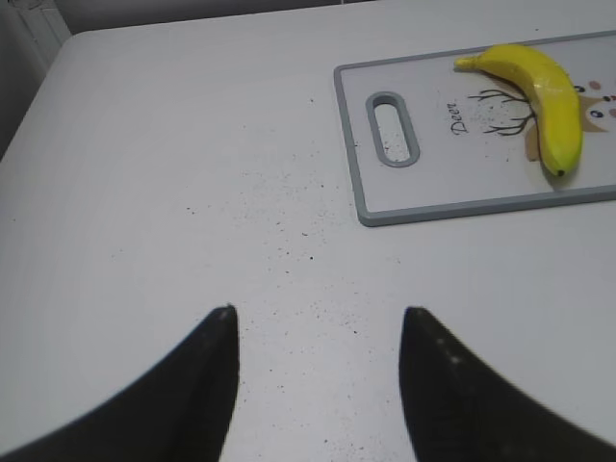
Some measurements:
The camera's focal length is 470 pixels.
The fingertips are 21.5 cm off the table.
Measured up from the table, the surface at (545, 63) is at 3.9 cm.
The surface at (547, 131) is 3.2 cm above the table.
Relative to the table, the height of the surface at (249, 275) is 0.0 cm.
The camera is 32.9 cm above the table.
